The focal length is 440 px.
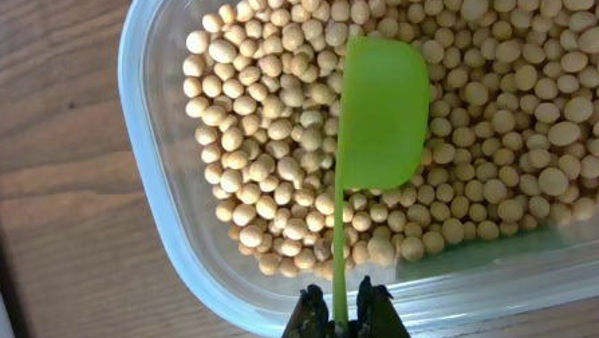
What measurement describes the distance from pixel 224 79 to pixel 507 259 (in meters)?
0.102

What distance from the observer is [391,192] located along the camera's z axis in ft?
0.434

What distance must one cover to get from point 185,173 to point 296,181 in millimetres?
35

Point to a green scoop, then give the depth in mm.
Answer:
(381, 111), 119 mm

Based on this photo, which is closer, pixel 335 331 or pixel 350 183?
pixel 335 331

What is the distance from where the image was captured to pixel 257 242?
5.47 inches

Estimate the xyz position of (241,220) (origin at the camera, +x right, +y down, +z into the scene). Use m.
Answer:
(-0.018, 0.017, 0.141)

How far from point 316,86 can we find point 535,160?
0.070 metres

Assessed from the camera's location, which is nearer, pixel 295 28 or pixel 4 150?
pixel 295 28

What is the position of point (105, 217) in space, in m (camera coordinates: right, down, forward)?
(-0.097, 0.025, 0.225)

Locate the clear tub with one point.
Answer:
[174,18]

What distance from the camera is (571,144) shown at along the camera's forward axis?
0.119 m

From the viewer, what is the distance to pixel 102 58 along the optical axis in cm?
21.8

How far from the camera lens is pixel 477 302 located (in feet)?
0.361

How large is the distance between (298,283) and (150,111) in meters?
0.069

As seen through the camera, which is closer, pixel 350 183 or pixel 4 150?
pixel 350 183

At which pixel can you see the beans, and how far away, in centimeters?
(495, 85), 13.0 centimeters

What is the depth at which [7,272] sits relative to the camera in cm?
24.6

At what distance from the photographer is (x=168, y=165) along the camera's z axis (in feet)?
0.442

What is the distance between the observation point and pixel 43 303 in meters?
0.242
